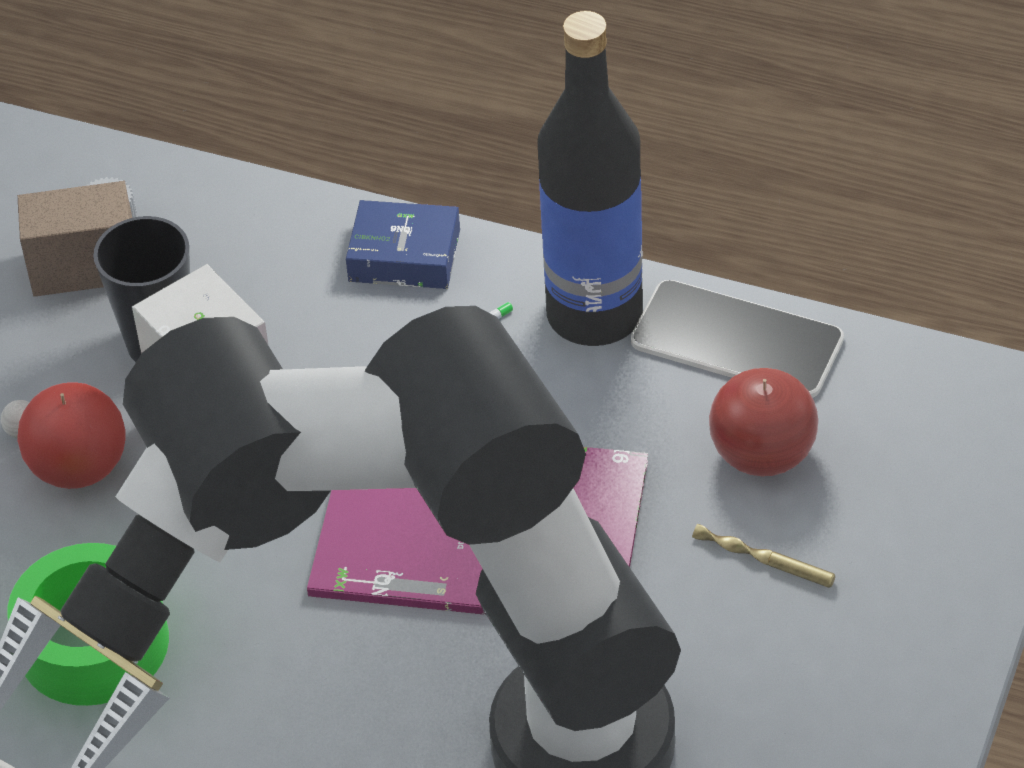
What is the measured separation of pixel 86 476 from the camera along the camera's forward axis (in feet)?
7.491

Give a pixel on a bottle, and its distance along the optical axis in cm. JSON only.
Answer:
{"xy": [590, 198], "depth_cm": 226.6}

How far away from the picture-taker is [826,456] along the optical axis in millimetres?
2308

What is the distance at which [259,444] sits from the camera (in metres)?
1.822

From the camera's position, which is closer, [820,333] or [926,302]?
[820,333]

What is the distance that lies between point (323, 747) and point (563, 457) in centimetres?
43.4

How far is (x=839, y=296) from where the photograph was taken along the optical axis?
3.458 m

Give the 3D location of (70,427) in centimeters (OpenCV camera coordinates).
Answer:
(-32.5, 3.2, 226.8)

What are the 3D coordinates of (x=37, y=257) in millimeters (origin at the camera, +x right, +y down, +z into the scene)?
(-372, -99, 2416)

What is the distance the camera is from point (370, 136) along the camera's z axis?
11.998 feet

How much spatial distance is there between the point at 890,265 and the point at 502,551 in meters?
1.668

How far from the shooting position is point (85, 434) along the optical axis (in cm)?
226.9

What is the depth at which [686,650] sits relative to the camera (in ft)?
7.210

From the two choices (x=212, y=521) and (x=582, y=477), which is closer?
(x=212, y=521)

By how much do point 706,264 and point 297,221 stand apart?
3.548 ft

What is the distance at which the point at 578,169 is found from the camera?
2248 millimetres

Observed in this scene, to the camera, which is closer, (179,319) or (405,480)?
(405,480)

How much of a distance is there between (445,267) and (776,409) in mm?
317
